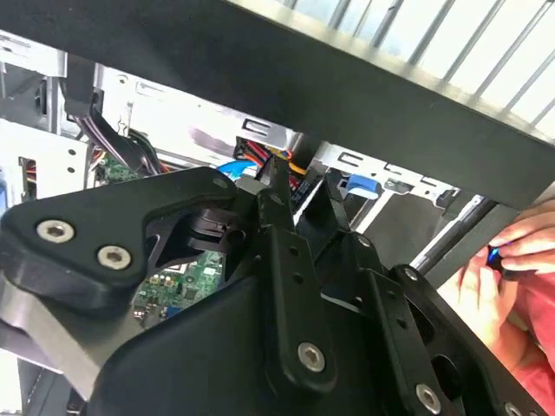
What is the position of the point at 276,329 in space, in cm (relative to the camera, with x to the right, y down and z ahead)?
(0.0, 2.5, 6.8)

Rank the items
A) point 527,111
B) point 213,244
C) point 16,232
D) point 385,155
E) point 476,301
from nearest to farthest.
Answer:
point 16,232 < point 213,244 < point 385,155 < point 527,111 < point 476,301

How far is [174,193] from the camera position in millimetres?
98

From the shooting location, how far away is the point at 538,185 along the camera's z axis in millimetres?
173

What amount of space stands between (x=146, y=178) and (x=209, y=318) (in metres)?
0.05

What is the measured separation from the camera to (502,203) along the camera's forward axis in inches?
7.03

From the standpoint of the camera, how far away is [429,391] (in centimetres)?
7.2

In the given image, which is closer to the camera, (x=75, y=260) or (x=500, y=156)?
(x=75, y=260)

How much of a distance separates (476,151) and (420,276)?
72 mm

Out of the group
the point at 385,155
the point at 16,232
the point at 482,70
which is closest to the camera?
the point at 16,232

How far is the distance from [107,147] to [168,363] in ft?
0.57

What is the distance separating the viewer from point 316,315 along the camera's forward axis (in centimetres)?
7.6

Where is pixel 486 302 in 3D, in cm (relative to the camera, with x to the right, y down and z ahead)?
(27.7, 12.8, 44.6)

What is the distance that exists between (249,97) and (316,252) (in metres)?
0.07

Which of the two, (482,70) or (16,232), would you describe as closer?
(16,232)

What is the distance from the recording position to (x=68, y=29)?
114 mm

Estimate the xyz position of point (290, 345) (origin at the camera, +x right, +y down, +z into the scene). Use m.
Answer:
(0.003, 0.027, 0.065)

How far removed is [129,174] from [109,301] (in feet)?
0.97

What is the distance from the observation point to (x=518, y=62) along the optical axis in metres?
0.31

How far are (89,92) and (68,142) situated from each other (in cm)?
3.1

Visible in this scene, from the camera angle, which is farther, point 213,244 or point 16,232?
point 213,244

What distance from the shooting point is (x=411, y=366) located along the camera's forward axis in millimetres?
76

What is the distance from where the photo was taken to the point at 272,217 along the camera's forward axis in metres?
0.12
